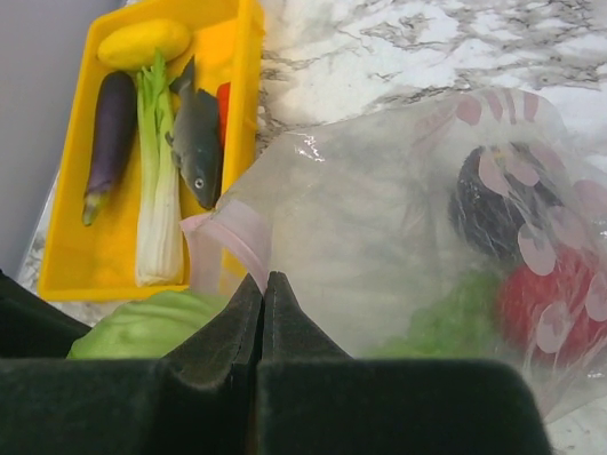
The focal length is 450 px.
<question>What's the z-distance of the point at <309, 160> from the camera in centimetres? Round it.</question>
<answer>44</answer>
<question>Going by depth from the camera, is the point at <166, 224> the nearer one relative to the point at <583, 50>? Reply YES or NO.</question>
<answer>NO</answer>
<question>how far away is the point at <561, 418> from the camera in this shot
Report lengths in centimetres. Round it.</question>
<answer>32</answer>
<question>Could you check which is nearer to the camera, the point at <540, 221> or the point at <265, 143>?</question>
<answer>point at <540, 221></answer>
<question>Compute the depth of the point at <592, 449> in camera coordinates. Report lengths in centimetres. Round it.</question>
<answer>31</answer>
